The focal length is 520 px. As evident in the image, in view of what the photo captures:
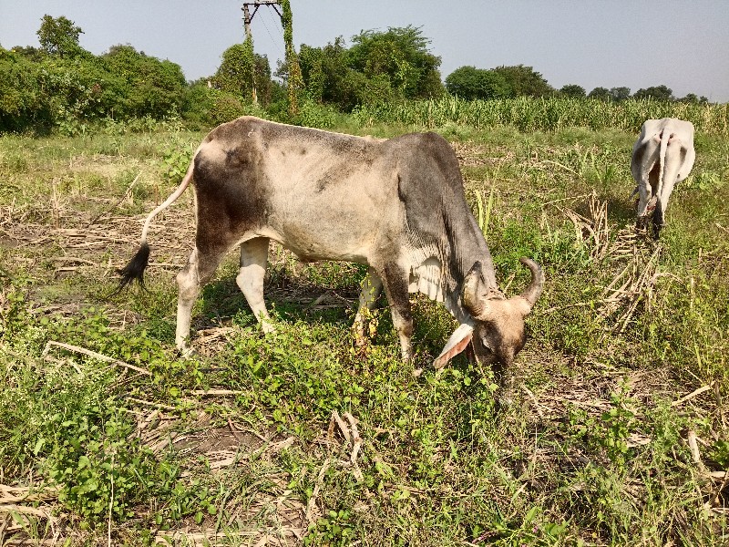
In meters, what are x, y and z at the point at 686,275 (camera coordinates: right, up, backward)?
(3.54, -0.03, -5.72)

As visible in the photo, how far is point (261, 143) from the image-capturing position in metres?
4.82

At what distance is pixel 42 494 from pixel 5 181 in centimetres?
823

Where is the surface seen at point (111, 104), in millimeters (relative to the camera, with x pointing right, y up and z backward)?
(-11001, 7354, -22656)

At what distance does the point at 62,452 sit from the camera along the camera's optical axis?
3.09m

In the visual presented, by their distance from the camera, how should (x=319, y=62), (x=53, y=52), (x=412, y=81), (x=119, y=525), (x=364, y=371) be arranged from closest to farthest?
(x=119, y=525), (x=364, y=371), (x=53, y=52), (x=319, y=62), (x=412, y=81)

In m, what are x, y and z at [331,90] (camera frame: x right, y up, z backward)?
(-2.07, 11.37, -32.41)

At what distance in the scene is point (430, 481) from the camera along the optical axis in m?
3.51

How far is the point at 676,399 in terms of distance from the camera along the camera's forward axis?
4277 mm

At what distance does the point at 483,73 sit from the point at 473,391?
2439 inches

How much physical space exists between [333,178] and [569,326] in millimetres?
2705

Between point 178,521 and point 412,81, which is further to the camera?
point 412,81

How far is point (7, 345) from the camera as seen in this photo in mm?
4164

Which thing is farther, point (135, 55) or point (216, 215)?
point (135, 55)

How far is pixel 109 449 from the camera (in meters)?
3.10

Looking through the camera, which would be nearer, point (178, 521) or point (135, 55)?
point (178, 521)

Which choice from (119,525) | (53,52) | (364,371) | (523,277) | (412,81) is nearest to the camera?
(119,525)

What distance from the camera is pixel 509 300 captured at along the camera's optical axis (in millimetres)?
4176

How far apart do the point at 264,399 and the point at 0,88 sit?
18429 mm

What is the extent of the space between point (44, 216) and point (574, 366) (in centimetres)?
785

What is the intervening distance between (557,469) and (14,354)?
4109mm

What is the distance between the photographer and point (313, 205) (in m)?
4.71

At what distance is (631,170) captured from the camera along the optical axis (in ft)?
25.6
